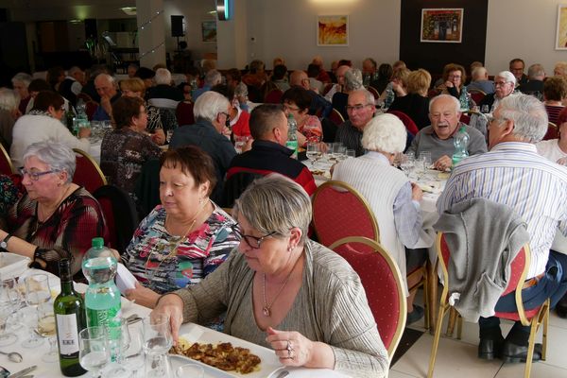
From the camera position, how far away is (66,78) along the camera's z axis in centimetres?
981

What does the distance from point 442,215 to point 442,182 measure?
120 cm

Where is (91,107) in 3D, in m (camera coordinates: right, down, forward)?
(-2.58, -1.10, 8.10)

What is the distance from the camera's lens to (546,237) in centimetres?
298

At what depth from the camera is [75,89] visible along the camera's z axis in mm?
9789

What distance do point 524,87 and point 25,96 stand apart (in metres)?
7.22

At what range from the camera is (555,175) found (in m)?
2.87

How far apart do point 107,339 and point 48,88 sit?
6.72m

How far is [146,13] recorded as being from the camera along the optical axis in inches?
508

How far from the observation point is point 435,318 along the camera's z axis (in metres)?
3.79

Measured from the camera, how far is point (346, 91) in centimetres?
739

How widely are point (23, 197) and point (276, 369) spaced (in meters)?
2.11

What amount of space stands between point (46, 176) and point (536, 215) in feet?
7.77

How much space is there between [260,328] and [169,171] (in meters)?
0.91

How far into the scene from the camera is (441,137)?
4723 mm

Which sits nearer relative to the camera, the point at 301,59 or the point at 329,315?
the point at 329,315

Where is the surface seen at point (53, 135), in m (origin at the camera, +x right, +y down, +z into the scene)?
(-2.01, -0.47, 5.27)

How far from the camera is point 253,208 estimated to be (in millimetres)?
1850

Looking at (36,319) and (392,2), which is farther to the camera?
(392,2)

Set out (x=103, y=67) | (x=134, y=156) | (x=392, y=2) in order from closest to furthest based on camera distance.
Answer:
(x=134, y=156) < (x=103, y=67) < (x=392, y=2)

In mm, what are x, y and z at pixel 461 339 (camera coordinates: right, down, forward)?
(1059, 896, 3586)

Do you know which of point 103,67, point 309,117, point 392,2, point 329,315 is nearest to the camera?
point 329,315

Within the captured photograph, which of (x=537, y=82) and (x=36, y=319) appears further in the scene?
(x=537, y=82)
